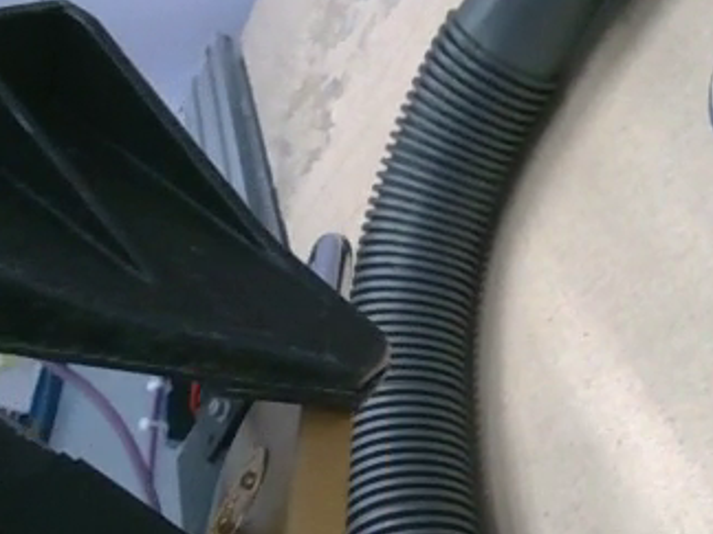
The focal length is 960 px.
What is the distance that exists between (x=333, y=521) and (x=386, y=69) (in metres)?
0.391

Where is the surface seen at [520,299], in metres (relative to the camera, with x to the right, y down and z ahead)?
(0.058, 0.012, 0.338)

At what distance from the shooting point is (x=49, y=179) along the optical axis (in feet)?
0.474

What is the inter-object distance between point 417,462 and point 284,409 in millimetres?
167

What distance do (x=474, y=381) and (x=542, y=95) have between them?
104 mm

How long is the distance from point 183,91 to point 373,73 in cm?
36.2

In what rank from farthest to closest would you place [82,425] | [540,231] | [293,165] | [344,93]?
[82,425]
[293,165]
[344,93]
[540,231]

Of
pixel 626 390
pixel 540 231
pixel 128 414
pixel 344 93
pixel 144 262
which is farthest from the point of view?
pixel 128 414

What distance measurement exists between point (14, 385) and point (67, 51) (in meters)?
0.986

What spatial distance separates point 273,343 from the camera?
0.466 feet

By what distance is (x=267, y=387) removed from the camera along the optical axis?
0.142 metres

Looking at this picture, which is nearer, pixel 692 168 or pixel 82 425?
pixel 692 168

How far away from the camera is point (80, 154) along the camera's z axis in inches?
6.31

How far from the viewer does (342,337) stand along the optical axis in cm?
14.9

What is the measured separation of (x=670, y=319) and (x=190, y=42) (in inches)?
24.18

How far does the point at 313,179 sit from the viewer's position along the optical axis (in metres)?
0.547

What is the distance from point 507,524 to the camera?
309 millimetres

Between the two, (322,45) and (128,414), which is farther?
(128,414)

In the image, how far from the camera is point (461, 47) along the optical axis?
1.098 ft

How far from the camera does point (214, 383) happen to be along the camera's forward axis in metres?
0.140

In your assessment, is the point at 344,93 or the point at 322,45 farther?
the point at 322,45

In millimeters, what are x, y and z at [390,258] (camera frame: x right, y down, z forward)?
(12, -2, 348)

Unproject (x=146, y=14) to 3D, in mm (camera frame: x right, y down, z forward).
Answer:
(-167, -198, 788)
